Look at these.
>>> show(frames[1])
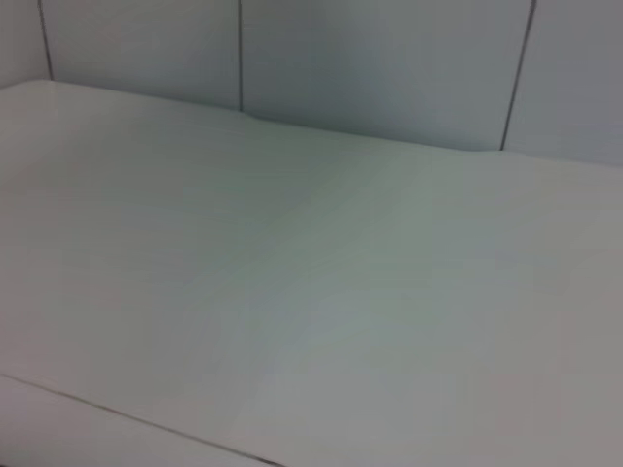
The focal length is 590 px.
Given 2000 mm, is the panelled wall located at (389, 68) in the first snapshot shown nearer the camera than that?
Yes
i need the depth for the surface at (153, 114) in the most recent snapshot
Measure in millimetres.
Roughly 891 mm
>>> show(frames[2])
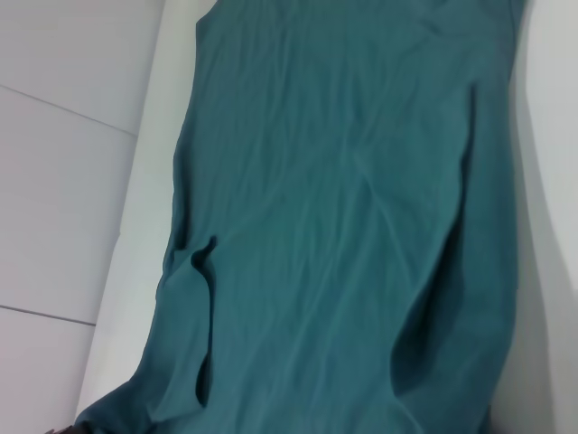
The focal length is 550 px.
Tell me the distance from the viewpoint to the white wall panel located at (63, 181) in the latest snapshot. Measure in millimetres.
Roughly 999 mm
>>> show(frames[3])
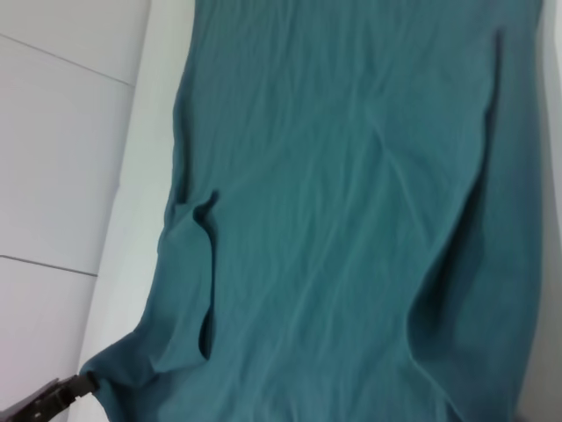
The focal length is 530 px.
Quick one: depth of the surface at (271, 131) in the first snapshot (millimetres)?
Roughly 846 mm
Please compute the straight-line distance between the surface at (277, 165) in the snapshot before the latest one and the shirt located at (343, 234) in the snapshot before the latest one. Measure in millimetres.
Roughly 138 mm
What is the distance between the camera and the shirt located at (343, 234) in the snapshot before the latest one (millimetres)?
Roughly 350 mm
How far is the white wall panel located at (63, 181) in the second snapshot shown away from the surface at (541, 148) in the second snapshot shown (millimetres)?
Roughly 920 mm
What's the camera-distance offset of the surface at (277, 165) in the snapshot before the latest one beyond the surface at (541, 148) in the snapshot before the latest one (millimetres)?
Roughly 223 mm
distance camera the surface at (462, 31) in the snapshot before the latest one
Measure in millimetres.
Roughly 301 mm
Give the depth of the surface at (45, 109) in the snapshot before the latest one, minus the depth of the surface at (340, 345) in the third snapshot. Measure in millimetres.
716 mm
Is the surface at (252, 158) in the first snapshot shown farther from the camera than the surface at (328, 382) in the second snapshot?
Yes
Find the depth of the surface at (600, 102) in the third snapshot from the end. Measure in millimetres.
Roughly 729 mm
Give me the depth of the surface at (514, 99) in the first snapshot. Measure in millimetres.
Roughly 759 mm
